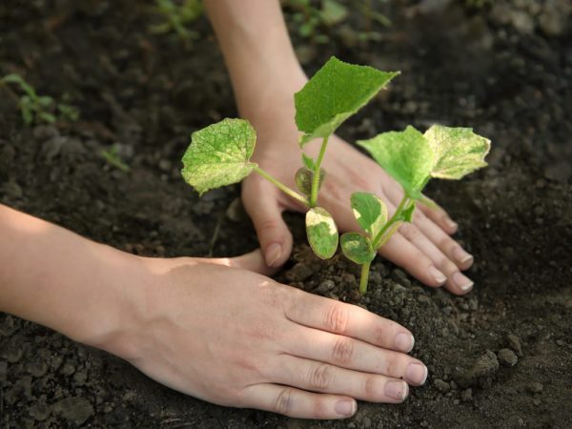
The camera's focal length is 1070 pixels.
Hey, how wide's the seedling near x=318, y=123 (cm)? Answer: ~17.5 centimeters
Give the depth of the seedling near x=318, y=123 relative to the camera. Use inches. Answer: ~25.1 inches
